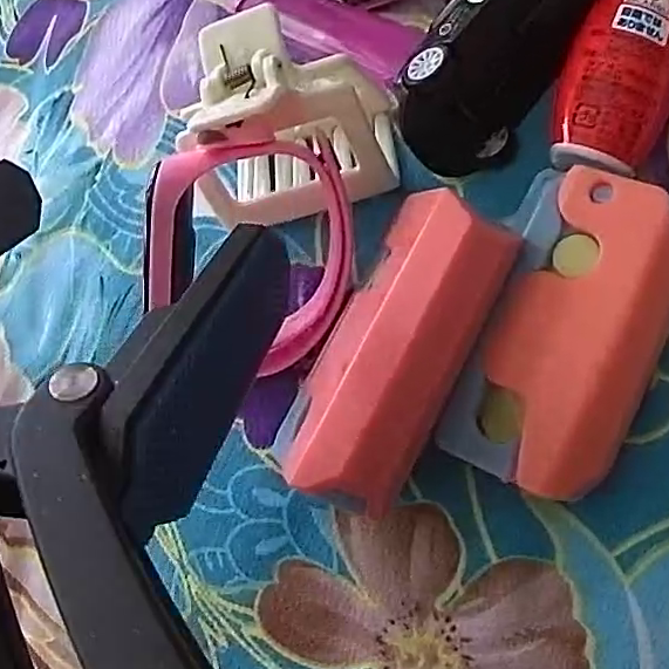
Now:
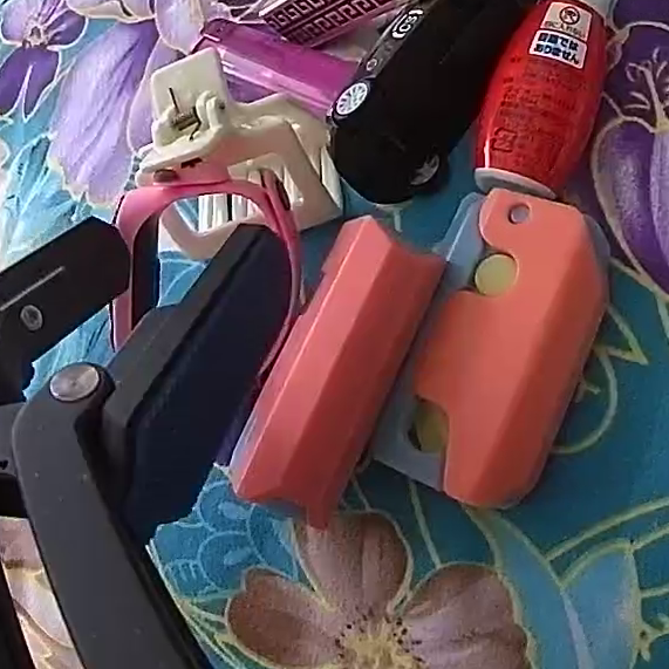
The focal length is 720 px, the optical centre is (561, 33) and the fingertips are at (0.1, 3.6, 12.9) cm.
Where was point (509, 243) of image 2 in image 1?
[590, 222]
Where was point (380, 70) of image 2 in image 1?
[456, 35]
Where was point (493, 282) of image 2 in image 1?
[573, 263]
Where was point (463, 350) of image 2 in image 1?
[539, 334]
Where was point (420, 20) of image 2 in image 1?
out of view
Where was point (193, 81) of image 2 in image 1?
[246, 38]
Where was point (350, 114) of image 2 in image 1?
[424, 79]
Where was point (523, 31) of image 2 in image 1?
[603, 4]
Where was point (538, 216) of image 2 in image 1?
[622, 195]
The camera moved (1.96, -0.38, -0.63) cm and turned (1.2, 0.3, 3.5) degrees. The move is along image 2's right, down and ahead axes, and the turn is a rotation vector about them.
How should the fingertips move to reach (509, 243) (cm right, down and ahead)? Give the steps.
Match in image 1: (590, 222)
Lens distortion: small
Corrected for the turn = (590, 222) rotated by (-1.2, -0.3, -3.5) degrees = (598, 236)
Shift in x = 598 - 509 = 89 px
Pixels from centre = 598 - 561 = 37 px
Depth = (focal length * move right - pixels from centre * move ahead) / shift = (720 * 1.96 - 37 * (-0.63)) / 89 = (1411.2 - (-23.31)) / 89 = 1434.51 / 89 = 16.1 cm
Right of the camera = (x - centre x) * depth / focal length = (509 - 561) * 16.1 / 720 = -1.2 cm
Down from the camera = (y - centre y) * depth / focal length = (243 - 33) * 16.1 / 720 = 4.7 cm
From the fingertips = (right, down, depth) - fingertips = (-1.2, 4.7, 16.1) - (0.1, 3.6, 12.9) = (-1.3, 1.1, 3.2) cm
Would the fingertips close on that exact spot? no
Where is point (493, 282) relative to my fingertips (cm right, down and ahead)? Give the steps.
Match in image 1: (573, 263)
Lens distortion: small
Corrected for the turn = (573, 263) rotated by (-1.2, -0.3, -3.5) degrees = (584, 279)
Shift in x = 584 - 493 = 91 px
Pixels from centre = 584 - 561 = 23 px
Depth = (focal length * move right - pixels from centre * move ahead) / shift = (720 * 1.96 - 23 * (-0.63)) / 91 = (1411.2 - (-14.49)) / 91 = 1425.69 / 91 = 15.7 cm
Right of the camera ≈ -1.5 cm
Down from the camera ≈ 5.7 cm
From the fingertips = (right, down, depth) - fingertips = (-1.5, 5.7, 15.7) - (0.1, 3.6, 12.9) = (-1.6, 2.1, 2.8) cm
Would the fingertips close on that exact spot? no
